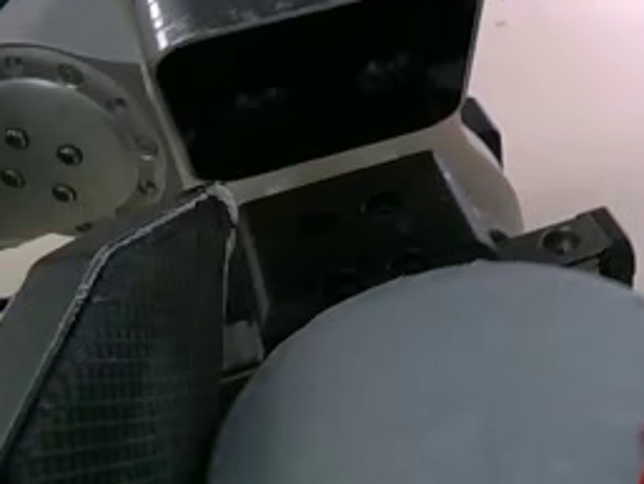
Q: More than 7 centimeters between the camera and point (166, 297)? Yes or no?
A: Yes
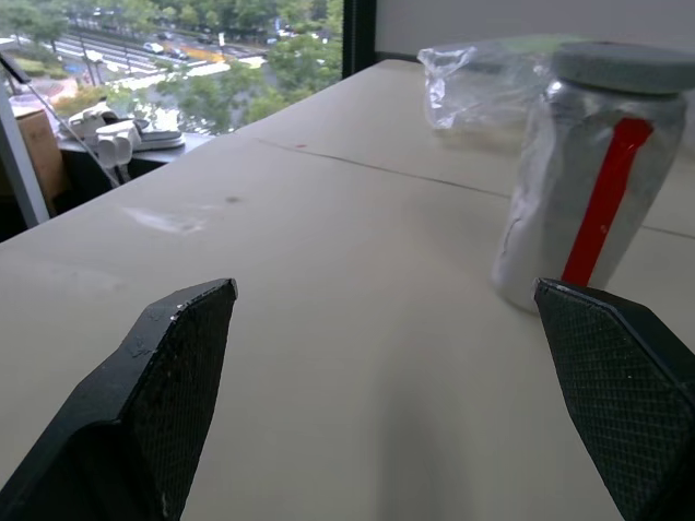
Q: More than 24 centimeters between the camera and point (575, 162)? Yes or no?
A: No
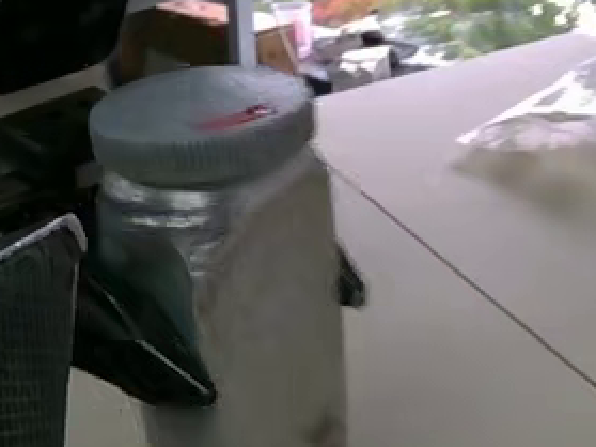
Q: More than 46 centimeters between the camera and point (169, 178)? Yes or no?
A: No
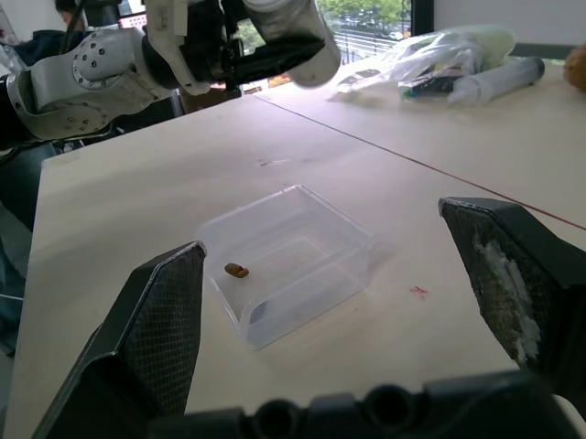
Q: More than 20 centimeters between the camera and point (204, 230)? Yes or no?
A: Yes
